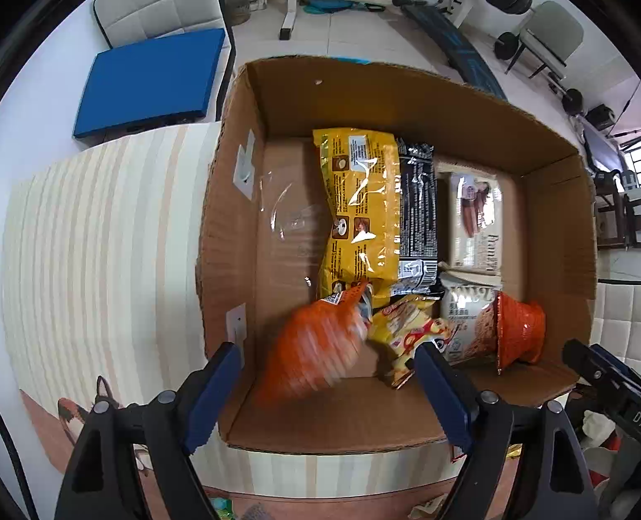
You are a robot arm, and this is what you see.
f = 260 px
<question>Calculate the distance from the long yellow bag seen at (357, 216) to the surface at (499, 204).</question>
<answer>15.4 centimetres</answer>
<question>what is distance of the cardboard box seen at (407, 104) to the camera</question>
<answer>17.0 centimetres</answer>
<question>Work out which of the surface at (451, 84) and the surface at (429, 229) is closer to the camera.</question>
<answer>the surface at (451, 84)</answer>
<question>Where in the image do you see the black wrapper, and how far from the camera (in cm)?</question>
<answer>(418, 216), 20.2 centimetres</answer>
